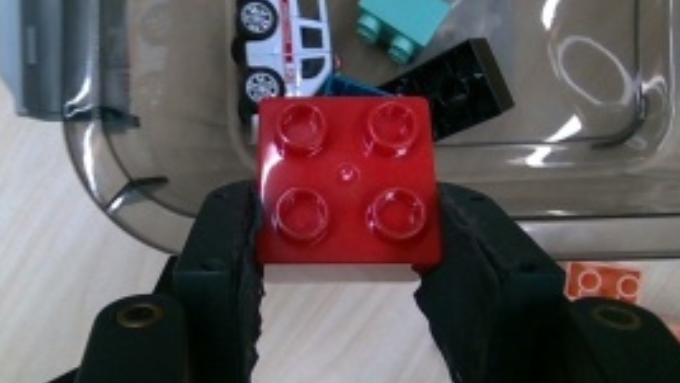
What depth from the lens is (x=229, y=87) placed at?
9.85 inches

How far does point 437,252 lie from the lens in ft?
0.32

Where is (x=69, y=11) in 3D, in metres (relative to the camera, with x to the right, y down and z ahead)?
(-0.066, -0.044, 0.130)

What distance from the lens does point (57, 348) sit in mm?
256

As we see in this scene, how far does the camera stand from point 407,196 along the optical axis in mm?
98

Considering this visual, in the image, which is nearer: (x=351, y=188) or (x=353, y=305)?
(x=351, y=188)

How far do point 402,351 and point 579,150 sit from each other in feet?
0.40

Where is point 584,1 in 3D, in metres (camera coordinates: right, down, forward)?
(0.109, -0.085, 0.257)

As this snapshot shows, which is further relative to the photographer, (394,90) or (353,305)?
(353,305)

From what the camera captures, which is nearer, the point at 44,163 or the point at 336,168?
the point at 336,168

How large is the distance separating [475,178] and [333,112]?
0.532 feet

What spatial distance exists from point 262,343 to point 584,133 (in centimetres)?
17.7

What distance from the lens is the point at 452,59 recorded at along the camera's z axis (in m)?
0.23

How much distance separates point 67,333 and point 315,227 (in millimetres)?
213

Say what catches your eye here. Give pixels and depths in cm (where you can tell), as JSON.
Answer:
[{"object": "clear plastic bin", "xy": [648, 87]}, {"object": "red four-stud brick", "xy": [346, 186], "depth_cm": 10.1}, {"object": "black plate", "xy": [450, 87], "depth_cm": 22.9}, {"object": "teal brick", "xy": [402, 11], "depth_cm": 21.8}, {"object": "white toy car", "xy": [282, 34], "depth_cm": 21.3}]

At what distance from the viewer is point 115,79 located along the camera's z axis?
13.4 cm

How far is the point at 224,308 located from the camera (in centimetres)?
7.3

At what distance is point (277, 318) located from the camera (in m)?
0.26
